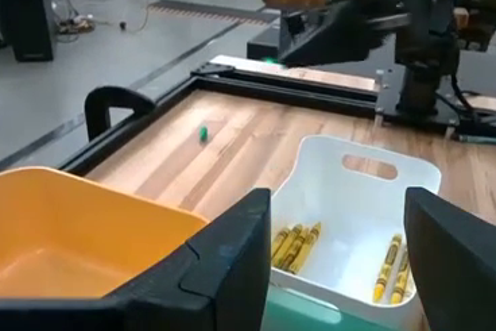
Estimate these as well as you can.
In gripper coordinates, the offset from the fingertips to the orange bin at pixel (37, 237) is 0.242 metres to the left, 0.157 metres down and 0.227 metres forward.
The forward distance from the fingertips along the gripper's axis to the white bin at pixel (330, 193) is 0.326 metres.
